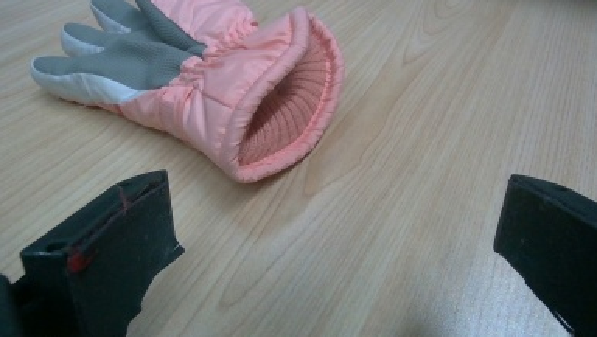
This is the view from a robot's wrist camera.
Question: closest to cam between the grey palm at (159, 62) and pixel (142, 328)? Answer in a sentence.
Answer: Looking at the grey palm at (159, 62) and pixel (142, 328), the camera sits closer to pixel (142, 328).

Question: distance from camera to pixel (316, 149)? Answer in a sentence.
Answer: The distance from the camera to pixel (316, 149) is 0.175 metres.

Question: what is distance between the grey palm at (159, 62) and pixel (162, 11)
Answer in a sentence.
Answer: The straight-line distance between the grey palm at (159, 62) and pixel (162, 11) is 0.041 metres.

Question: In this picture, how far from the camera is pixel (162, 11)? Answer in a sentence.
Answer: Along the camera's viewing axis, pixel (162, 11) is 0.200 metres out.

